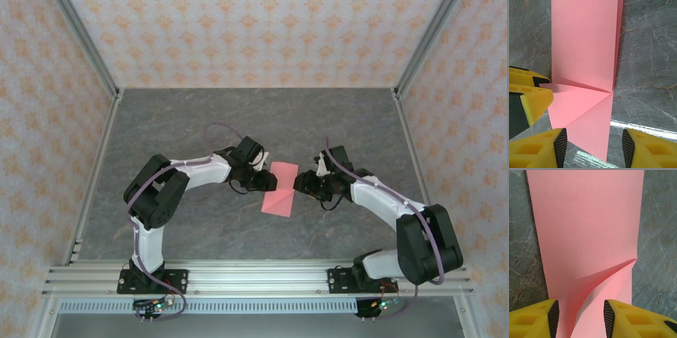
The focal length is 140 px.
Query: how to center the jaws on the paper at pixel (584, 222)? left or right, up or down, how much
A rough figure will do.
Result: 0 in right and 2 in up, roughly.
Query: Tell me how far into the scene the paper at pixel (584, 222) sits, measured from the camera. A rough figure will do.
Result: The paper at pixel (584, 222) sits about 4 in away.
